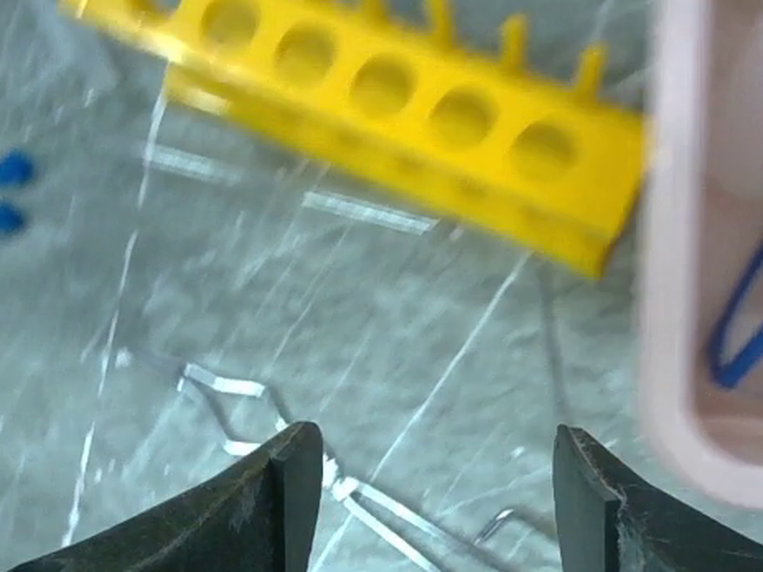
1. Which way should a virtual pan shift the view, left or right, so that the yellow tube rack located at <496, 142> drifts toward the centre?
Right
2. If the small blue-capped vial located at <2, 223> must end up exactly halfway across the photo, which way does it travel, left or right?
Right
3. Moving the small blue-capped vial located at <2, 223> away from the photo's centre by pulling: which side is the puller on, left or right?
Left
